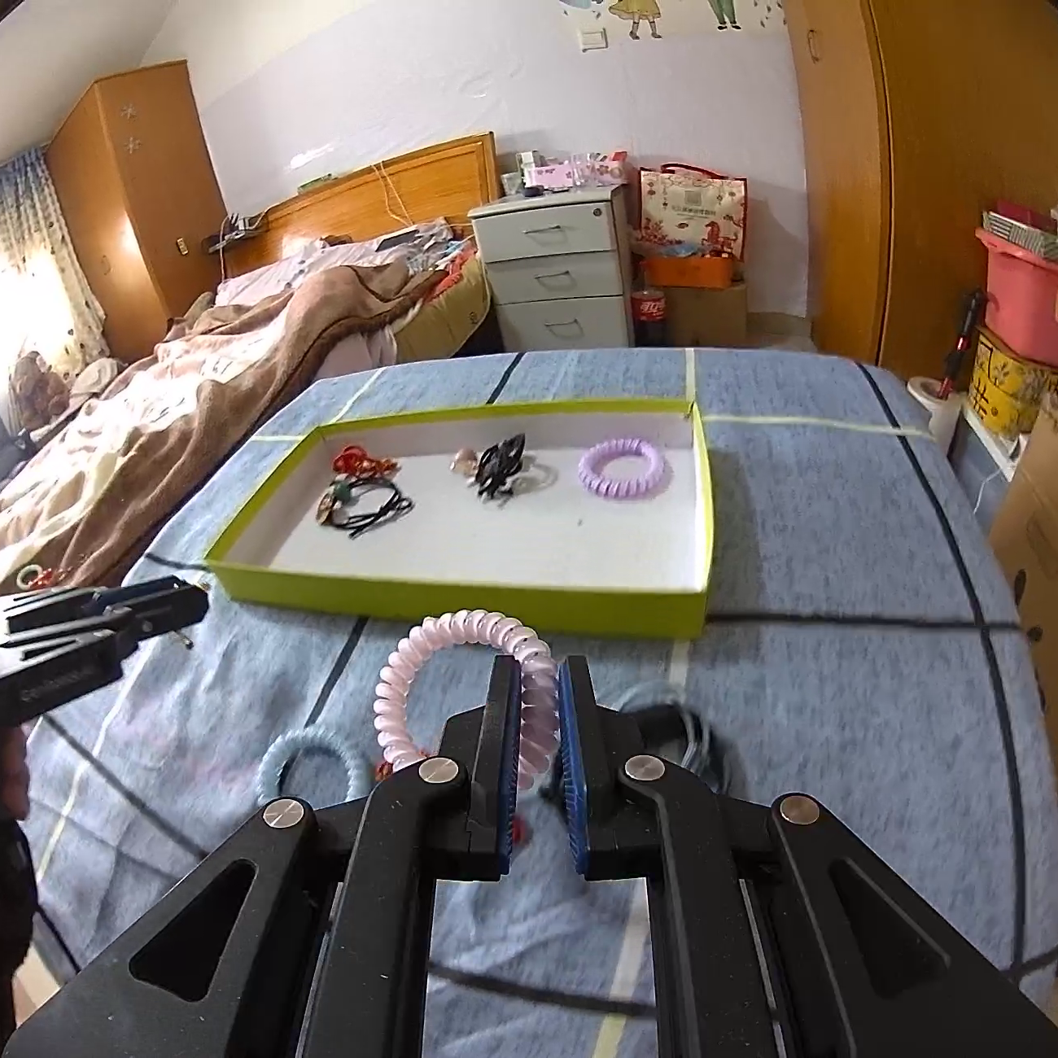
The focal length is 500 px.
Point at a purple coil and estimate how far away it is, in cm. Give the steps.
Location: (626, 446)
Endpoints: (579, 468), (664, 468)
Apparent size = 664 - 579 = 85 px
Physical size ≈ 5.0 cm
Distance = focal length × physical size / apparent size = 500 × 5.0 / 85 = 29.4 cm
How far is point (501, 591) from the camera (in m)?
0.201
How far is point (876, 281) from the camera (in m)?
0.732
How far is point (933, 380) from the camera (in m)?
0.780
